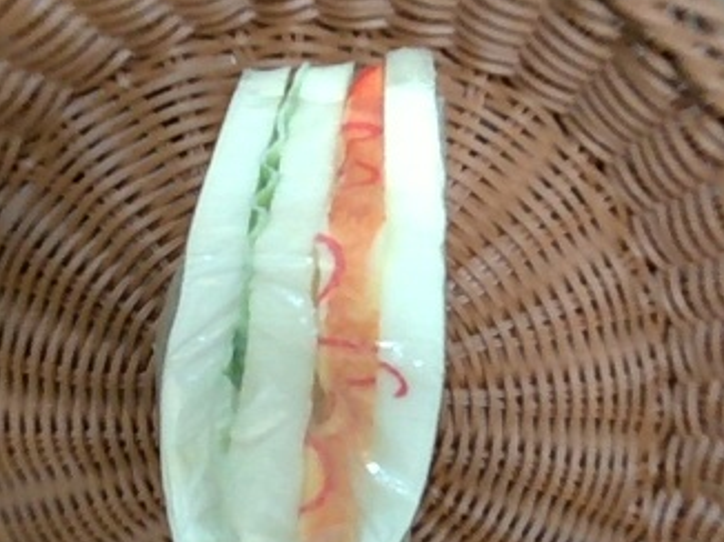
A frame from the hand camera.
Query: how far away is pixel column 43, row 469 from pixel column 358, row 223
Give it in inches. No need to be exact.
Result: ~6 inches
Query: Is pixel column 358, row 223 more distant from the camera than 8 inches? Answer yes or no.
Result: No
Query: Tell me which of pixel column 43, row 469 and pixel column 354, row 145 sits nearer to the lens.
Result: Pixel column 354, row 145
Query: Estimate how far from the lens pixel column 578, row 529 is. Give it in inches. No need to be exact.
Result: ~10 inches
